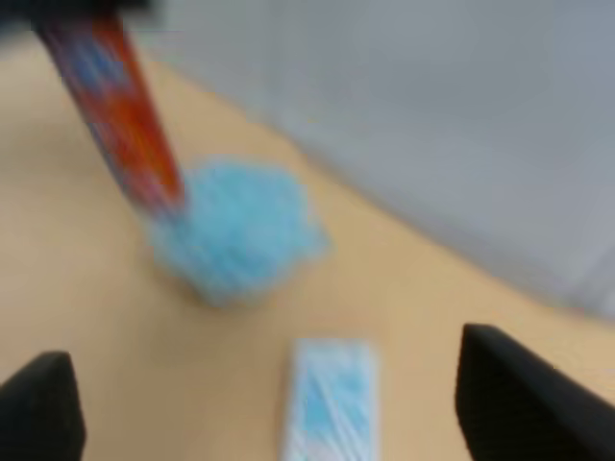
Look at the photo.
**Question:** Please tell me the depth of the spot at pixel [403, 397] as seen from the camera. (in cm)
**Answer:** 49.2

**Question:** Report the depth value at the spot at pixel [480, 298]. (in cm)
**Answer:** 56.3

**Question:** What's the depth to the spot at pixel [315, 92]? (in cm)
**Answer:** 65.2

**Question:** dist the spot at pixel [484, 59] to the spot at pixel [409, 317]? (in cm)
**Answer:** 23.7

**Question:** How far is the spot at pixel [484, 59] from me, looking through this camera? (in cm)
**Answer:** 51.1

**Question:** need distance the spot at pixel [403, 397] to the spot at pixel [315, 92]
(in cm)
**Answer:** 34.2

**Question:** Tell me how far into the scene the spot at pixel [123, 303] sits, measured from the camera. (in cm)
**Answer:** 54.1

